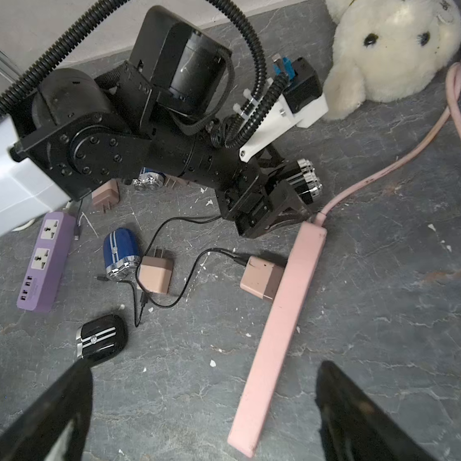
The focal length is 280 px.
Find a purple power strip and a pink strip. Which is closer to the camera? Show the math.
Purple power strip: pixel (50, 253), depth ≈ 46.8 cm
Pink strip: pixel (306, 251), depth ≈ 30.4 cm
Compare the depths: 30.4 < 46.8
Closer: pink strip
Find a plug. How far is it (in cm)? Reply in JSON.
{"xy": [261, 277], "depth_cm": 32.6}
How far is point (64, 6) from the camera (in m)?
0.584
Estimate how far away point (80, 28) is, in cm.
16.2
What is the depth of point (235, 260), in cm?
37.5
